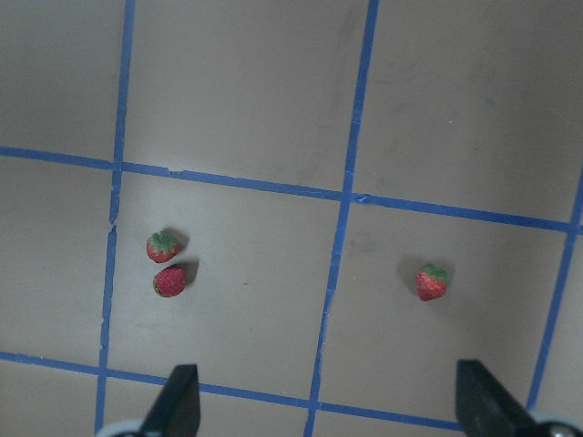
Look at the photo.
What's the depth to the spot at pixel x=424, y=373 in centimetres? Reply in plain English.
The depth is 46.3 cm.
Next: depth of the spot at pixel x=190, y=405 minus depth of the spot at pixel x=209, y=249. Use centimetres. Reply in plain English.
Just about -32.1 cm.
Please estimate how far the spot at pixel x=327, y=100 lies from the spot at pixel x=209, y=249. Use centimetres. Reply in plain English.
That's roughly 19.9 cm.
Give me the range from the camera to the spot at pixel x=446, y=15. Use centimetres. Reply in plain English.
I'd say 41.1 cm.
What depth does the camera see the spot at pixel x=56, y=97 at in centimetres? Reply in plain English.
Depth: 44.0 cm.
